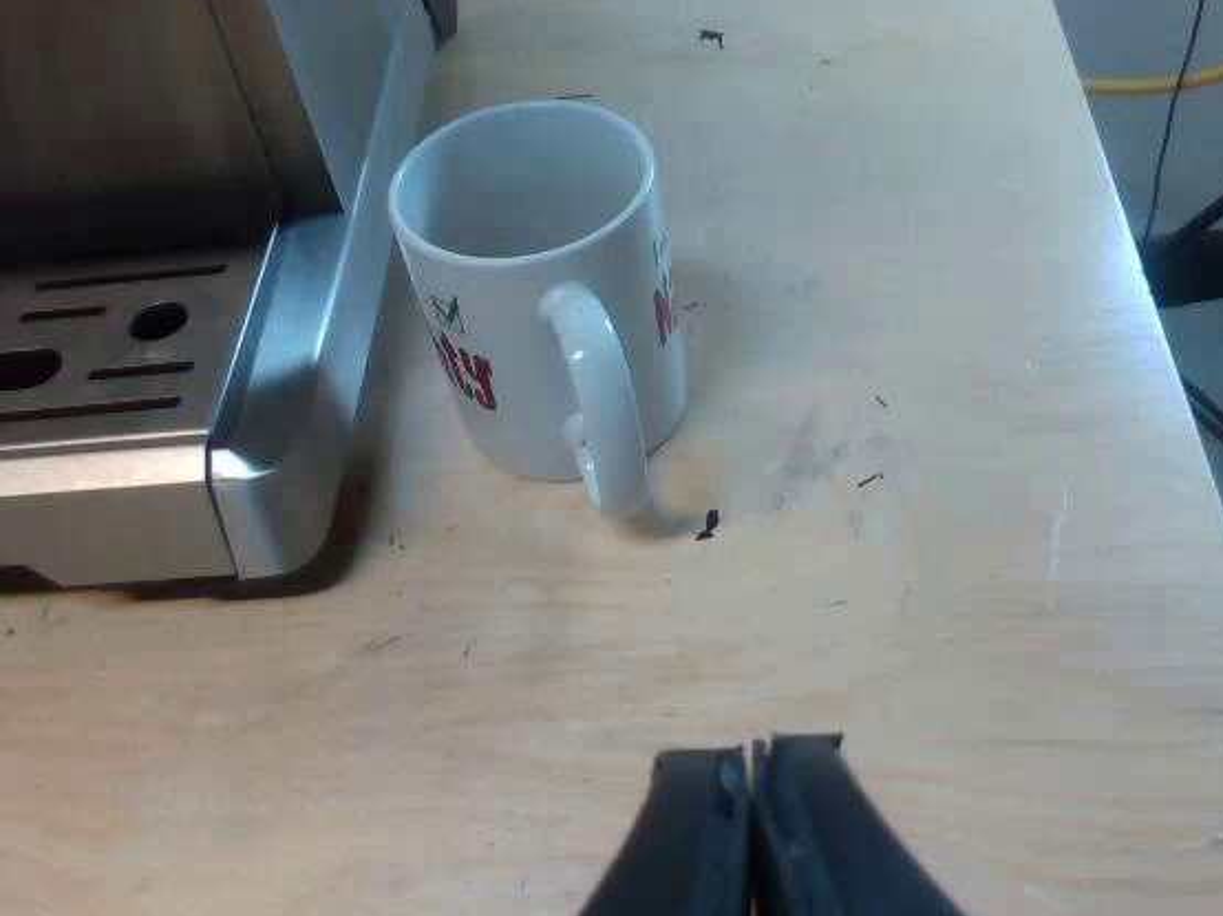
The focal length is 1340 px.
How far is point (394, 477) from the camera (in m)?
0.467
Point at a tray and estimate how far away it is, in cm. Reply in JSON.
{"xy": [89, 378], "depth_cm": 42.7}
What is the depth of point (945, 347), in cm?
48.5
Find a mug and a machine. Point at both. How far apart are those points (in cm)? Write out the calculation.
Mug: pixel (533, 290), depth ~ 39.1 cm
Machine: pixel (285, 400), depth ~ 41.8 cm
Gap in the image plane ~ 8.5 cm
Depth gap = 41.8 - 39.1 = 2.7 cm
Total distance = sqrt(gap in the image plane**2 + depth gap**2) = sqrt(8.5**2 + 2.7**2) = 8.9 cm
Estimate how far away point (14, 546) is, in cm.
41.7
